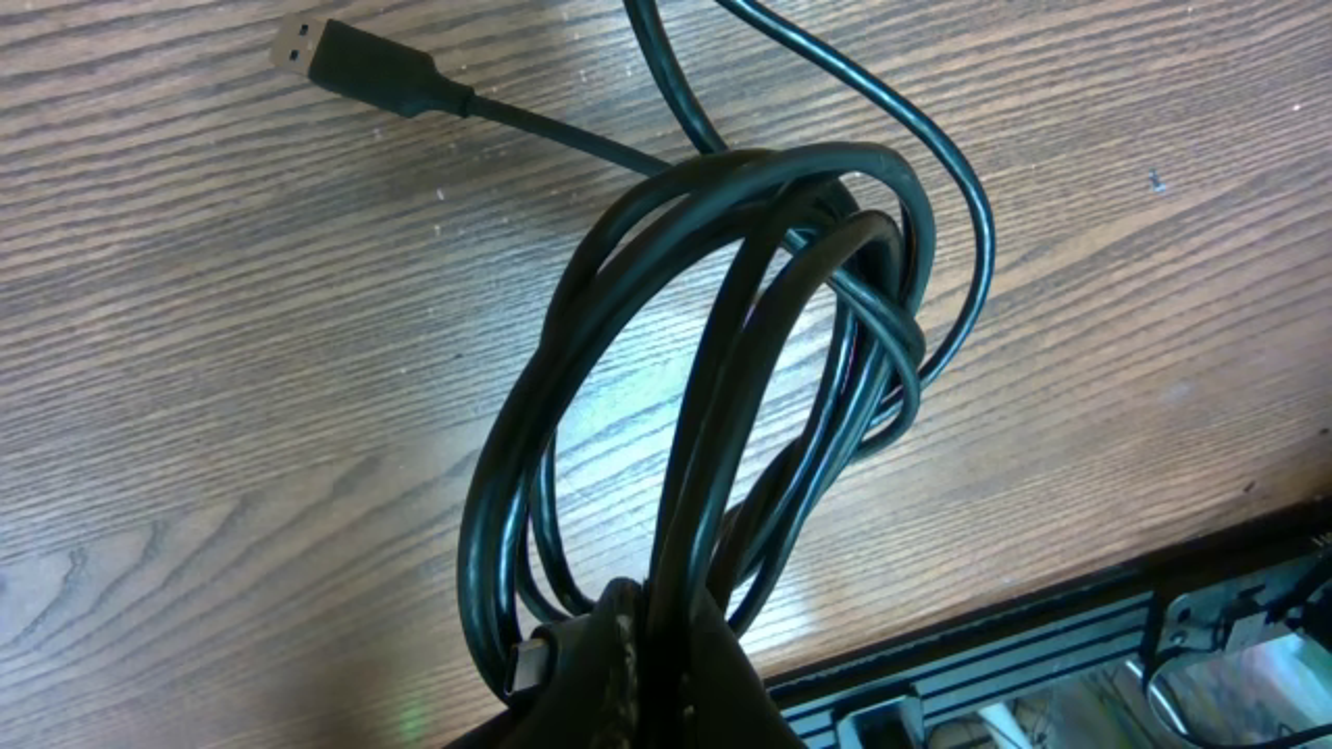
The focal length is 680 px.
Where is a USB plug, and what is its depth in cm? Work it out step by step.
Location: (354, 63)
Edges: (363, 100), (384, 39)
Size in pixels = √((384 − 363)² + (100 − 39)²) = 65 px
True size ≈ 1.6 cm
Distance = focal length × true size ÷ size in pixels = 680 × 1.6 ÷ 65 = 16.7 cm
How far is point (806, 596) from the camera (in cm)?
32.4
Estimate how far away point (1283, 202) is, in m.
0.25
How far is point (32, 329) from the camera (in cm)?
19.8
